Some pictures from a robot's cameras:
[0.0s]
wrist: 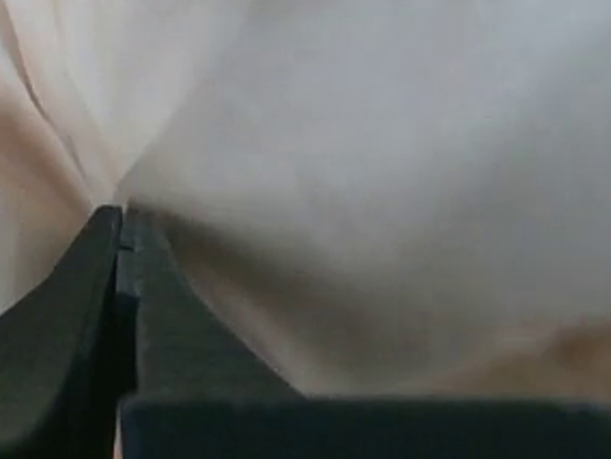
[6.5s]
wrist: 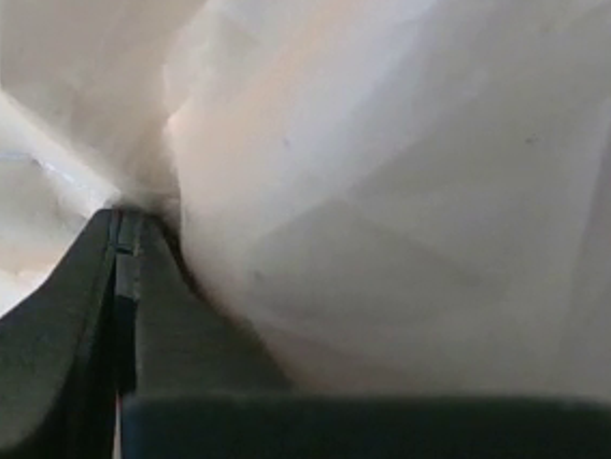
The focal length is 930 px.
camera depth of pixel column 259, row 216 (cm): 13.1
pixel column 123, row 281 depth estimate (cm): 11.0
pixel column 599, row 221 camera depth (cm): 10.5
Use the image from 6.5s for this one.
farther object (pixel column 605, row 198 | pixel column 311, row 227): pixel column 311, row 227
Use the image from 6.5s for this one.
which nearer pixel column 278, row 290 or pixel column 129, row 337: pixel column 129, row 337
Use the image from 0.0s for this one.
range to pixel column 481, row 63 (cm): 12.0
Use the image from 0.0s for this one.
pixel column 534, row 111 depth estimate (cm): 11.8
